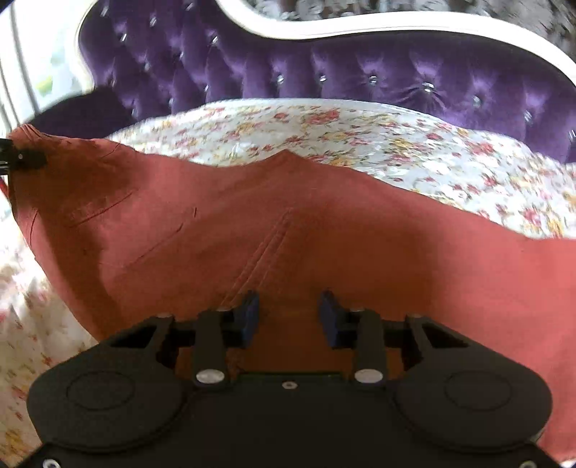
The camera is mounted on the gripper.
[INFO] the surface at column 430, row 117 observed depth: 0.36 m.
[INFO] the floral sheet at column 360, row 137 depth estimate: 0.32 m.
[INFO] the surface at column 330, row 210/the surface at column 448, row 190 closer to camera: The surface at column 330, row 210.
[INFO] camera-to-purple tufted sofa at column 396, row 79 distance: 0.36 m.
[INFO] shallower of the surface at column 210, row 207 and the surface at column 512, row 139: The surface at column 210, row 207.
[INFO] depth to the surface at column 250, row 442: 0.04 m.
